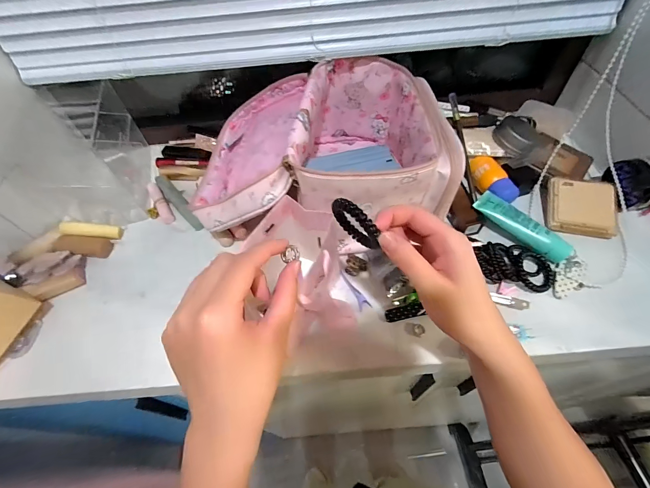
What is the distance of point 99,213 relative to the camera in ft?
1.55

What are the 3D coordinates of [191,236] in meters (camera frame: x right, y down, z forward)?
(-0.191, -0.011, 0.447)

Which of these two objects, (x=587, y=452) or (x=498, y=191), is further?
(x=498, y=191)

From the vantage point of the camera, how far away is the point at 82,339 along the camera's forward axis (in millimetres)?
377

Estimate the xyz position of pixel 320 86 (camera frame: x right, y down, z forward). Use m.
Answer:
(-0.006, -0.211, 0.417)

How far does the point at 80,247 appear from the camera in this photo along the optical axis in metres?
0.42

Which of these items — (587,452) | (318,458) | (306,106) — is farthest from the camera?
(318,458)

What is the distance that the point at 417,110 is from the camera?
15.12 inches

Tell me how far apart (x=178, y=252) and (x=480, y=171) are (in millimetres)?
438

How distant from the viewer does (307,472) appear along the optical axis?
114.3cm

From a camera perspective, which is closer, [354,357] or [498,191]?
[354,357]

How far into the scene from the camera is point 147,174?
0.52 metres

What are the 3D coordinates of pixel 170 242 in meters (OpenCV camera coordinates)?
(-0.219, -0.003, 0.442)

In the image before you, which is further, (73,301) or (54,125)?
(54,125)

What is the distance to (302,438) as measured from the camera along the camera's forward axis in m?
1.18

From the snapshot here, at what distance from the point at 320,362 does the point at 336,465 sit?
43.11 inches

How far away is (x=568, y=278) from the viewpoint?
36.3 centimetres

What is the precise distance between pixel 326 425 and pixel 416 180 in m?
1.16

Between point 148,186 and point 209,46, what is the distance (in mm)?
236

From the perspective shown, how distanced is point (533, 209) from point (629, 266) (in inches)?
4.84

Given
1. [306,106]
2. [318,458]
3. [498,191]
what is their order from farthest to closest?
[318,458] → [498,191] → [306,106]

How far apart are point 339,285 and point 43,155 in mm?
465

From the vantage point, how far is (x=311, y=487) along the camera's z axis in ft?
3.69
